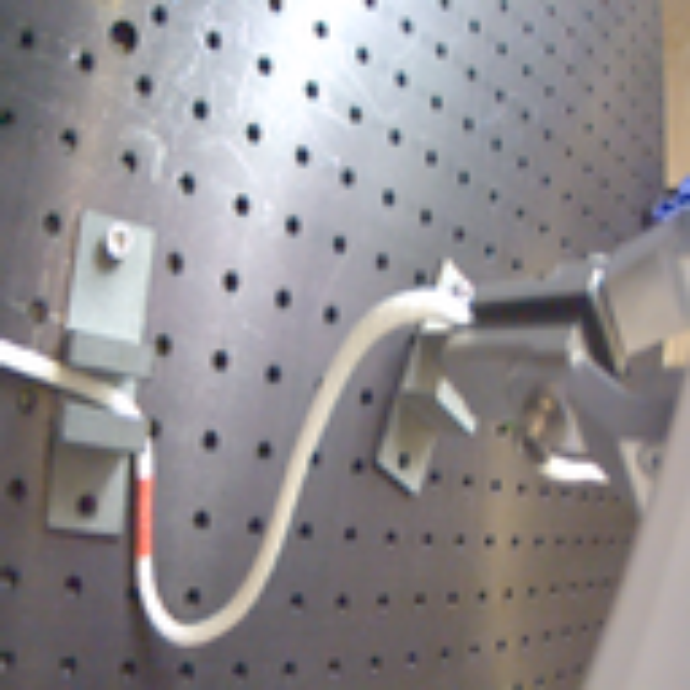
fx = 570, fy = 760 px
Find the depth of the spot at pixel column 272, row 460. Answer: Depth: 238 mm.
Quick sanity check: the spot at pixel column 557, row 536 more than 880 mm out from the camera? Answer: No.
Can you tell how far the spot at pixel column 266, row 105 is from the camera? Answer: I'd estimate 235 mm.
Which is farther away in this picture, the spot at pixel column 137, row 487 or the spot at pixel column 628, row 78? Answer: Probably the spot at pixel column 628, row 78.
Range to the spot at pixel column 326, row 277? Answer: About 253 mm from the camera.
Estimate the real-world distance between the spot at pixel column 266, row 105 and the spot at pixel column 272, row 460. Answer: It comes to 115 mm.
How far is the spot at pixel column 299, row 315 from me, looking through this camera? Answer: I'd say 245 mm.
